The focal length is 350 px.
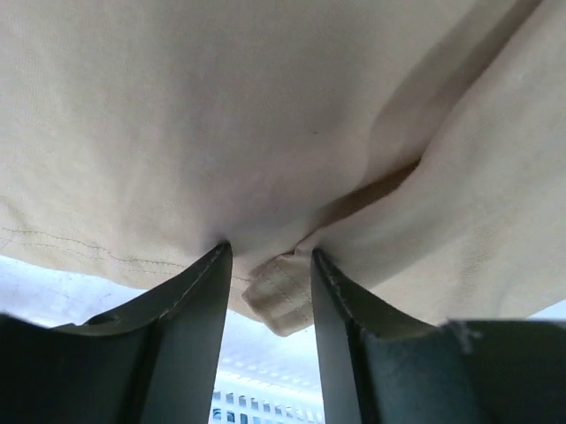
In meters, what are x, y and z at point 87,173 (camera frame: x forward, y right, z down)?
(0.125, -0.070, -0.015)

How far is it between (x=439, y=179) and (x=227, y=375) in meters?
0.22

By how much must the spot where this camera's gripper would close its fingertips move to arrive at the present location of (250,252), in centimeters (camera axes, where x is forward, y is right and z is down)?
(0.1, -0.8, -0.1)

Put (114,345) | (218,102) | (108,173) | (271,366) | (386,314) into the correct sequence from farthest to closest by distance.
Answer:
(271,366)
(108,173)
(218,102)
(386,314)
(114,345)

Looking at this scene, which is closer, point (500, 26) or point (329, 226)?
point (500, 26)

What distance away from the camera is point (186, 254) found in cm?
15.8

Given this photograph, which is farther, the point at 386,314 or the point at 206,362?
the point at 206,362

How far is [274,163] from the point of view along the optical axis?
117 millimetres

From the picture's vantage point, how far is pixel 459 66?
0.09m

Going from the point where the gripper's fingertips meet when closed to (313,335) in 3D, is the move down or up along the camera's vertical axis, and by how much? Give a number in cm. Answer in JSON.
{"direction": "down", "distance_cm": 5.7}

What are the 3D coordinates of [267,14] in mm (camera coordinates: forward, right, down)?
(84, -3, -49)

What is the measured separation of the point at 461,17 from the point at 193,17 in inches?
2.55

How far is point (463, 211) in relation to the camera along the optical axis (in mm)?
118

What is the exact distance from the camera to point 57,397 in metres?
0.04

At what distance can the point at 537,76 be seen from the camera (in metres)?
0.09

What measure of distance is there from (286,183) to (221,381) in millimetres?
199

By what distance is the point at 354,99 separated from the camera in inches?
3.93

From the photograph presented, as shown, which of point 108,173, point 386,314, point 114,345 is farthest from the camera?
point 108,173

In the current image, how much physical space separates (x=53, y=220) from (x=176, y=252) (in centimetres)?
5.2

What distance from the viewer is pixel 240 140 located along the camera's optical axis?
0.11 metres

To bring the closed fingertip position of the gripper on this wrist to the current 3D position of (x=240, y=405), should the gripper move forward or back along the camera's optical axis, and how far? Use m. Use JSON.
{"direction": "forward", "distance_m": 0.110}

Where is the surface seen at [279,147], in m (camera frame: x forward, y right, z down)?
(0.113, -0.001, -0.022)

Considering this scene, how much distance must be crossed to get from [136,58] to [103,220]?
7.5cm

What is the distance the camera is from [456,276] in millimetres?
152

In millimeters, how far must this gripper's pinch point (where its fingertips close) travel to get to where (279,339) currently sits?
94

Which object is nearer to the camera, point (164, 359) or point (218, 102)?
point (164, 359)

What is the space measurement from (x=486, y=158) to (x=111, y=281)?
0.569 ft
